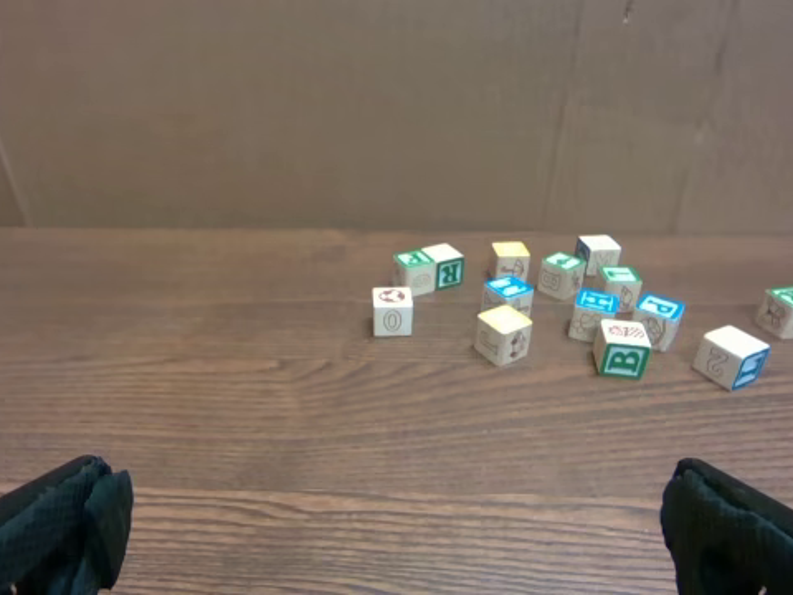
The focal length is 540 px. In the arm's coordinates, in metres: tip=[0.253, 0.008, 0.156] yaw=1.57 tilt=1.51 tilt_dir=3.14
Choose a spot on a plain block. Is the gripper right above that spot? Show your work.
Plain block: pixel (560, 281)
Where the gripper would land: below the picture
Gap right in the picture: about 0.167 m
Gap up in the picture: about 0.355 m
Picture right, in the arm's axes = (cos(yaw), sin(yaw)) = (cos(1.57), sin(1.57)) = (0.001, 1.000)
Picture up, in the arm's axes = (-sin(yaw), cos(yaw)) = (-1.000, 0.001)
Move = gap right * picture right + gap up * picture up = 0.167 * (0.001, 1.000) + 0.355 * (-1.000, 0.001) = (-0.355, 0.167) m
Target = tip + move = (0.253, 0.008) + (-0.355, 0.167) = (-0.102, 0.175) m
Length of the move = sqrt((-0.355)^2 + 0.167^2) = 0.392 m
Lined up (within 0.02 m)? 0.392 >= 0.02, so no
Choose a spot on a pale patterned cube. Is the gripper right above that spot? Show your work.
Pale patterned cube: pixel (392, 298)
Where the gripper would land: below the picture
Gap right in the picture: about 0.016 m
Gap up in the picture: about 0.305 m
Picture right, in the arm's axes = (cos(yaw), sin(yaw)) = (cos(1.57), sin(1.57)) = (0.001, 1.000)
Picture up, in the arm's axes = (-sin(yaw), cos(yaw)) = (-1.000, 0.001)
Move = gap right * picture right + gap up * picture up = 0.016 * (0.001, 1.000) + 0.305 * (-1.000, 0.001) = (-0.305, 0.016) m
Target = tip + move = (0.253, 0.008) + (-0.305, 0.016) = (-0.052, 0.024) m
Length of the move = sqrt((-0.305)^2 + 0.016^2) = 0.305 m
Lined up (within 0.02 m)? 0.305 >= 0.02, so no
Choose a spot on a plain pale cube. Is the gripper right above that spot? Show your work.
Plain pale cube: pixel (732, 352)
Where the gripper would land: below the picture
Gap right in the picture: about 0.247 m
Gap up in the picture: about 0.231 m
Picture right, in the arm's axes = (cos(yaw), sin(yaw)) = (cos(1.57), sin(1.57)) = (0.001, 1.000)
Picture up, in the arm's axes = (-sin(yaw), cos(yaw)) = (-1.000, 0.001)
Move = gap right * picture right + gap up * picture up = 0.247 * (0.001, 1.000) + 0.231 * (-1.000, 0.001) = (-0.231, 0.247) m
Target = tip + move = (0.253, 0.008) + (-0.231, 0.247) = (0.022, 0.255) m
Length of the move = sqrt((-0.231)^2 + 0.247^2) = 0.338 m
Lined up (within 0.02 m)? 0.338 >= 0.02, so no
